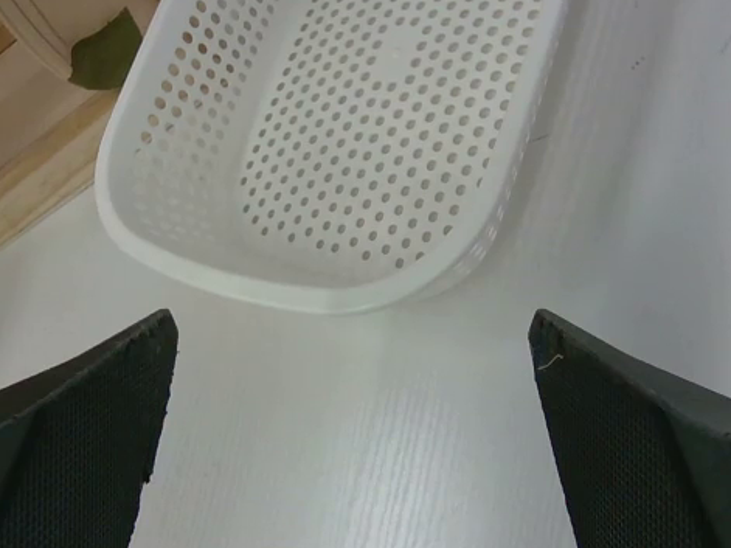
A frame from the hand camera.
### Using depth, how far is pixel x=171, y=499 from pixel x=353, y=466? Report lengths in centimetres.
11.9 cm

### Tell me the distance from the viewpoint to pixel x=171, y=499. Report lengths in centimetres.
35.9 cm

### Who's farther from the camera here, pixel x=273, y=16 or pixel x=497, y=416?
Pixel x=273, y=16

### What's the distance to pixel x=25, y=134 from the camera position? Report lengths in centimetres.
52.0 cm

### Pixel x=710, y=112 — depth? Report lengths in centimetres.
29.1 cm

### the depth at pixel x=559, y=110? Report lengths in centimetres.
32.4 cm

